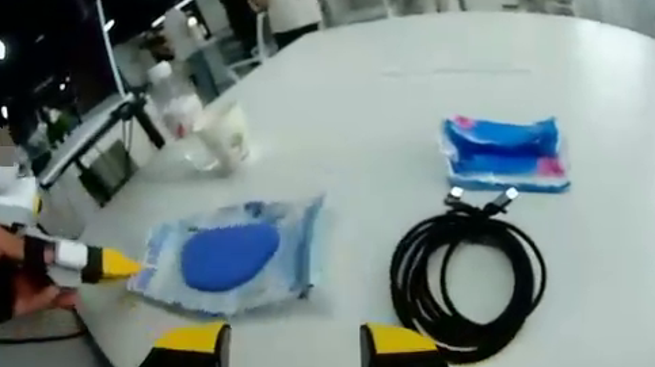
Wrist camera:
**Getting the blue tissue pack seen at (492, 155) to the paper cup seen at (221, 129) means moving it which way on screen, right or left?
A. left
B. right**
A

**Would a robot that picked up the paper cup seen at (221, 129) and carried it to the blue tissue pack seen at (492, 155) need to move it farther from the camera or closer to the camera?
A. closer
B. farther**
A

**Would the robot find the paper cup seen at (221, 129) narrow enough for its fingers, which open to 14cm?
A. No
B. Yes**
B

